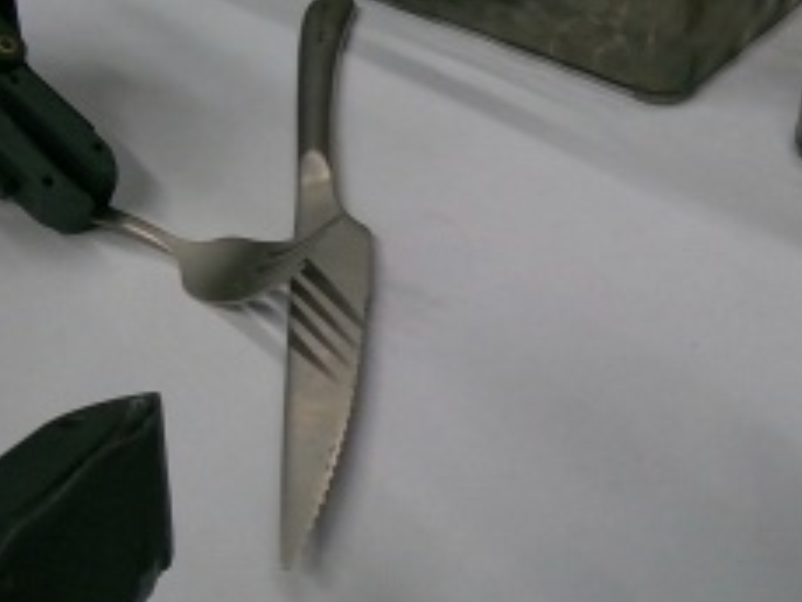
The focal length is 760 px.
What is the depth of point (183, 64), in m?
0.282
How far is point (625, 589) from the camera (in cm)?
13.6
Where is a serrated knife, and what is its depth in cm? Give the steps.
Position in the image: (327, 288)
Endpoints: (297, 279), (370, 282)
Apparent size = sqrt((370 - 297)**2 + (282 - 279)**2) = 73 px
True size ~ 1.9 cm
Distance from the camera = focal length * true size / apparent size = 760 * 1.9 / 73 = 19.8 cm
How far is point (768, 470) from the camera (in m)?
0.145
